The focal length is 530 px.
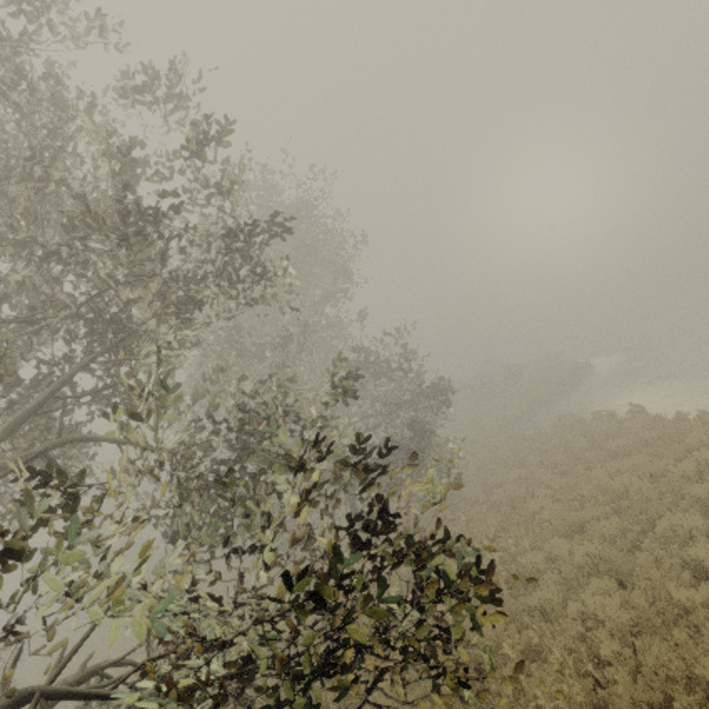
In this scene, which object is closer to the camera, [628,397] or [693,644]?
[693,644]

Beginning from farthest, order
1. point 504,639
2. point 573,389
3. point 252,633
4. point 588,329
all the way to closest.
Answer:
point 588,329 > point 573,389 > point 504,639 > point 252,633

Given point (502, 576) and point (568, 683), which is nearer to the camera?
point (568, 683)

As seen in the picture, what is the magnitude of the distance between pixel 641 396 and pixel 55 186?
80.4 ft

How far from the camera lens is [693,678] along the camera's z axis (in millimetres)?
7744

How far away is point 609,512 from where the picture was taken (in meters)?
13.9

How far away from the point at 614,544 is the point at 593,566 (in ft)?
2.05

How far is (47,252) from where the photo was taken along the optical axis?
6.54 m

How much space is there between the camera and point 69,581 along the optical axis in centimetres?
430

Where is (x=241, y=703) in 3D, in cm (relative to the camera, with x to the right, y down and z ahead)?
(-160, 464, 761)

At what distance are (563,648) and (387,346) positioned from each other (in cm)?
1202

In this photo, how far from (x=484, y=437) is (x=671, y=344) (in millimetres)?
12791

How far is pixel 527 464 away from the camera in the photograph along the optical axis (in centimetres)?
2131

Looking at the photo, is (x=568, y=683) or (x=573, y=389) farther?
(x=573, y=389)

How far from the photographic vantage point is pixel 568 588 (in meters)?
10.9

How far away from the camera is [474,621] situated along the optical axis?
18.4 ft

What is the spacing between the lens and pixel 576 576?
1133cm

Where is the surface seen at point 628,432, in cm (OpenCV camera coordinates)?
(871, 237, 1913)

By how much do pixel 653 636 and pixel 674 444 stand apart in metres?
7.15

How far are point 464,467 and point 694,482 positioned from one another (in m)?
12.7

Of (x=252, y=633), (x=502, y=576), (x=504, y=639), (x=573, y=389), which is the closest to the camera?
(x=252, y=633)

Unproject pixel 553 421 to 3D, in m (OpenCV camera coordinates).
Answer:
(9.58, 3.06, 28.60)
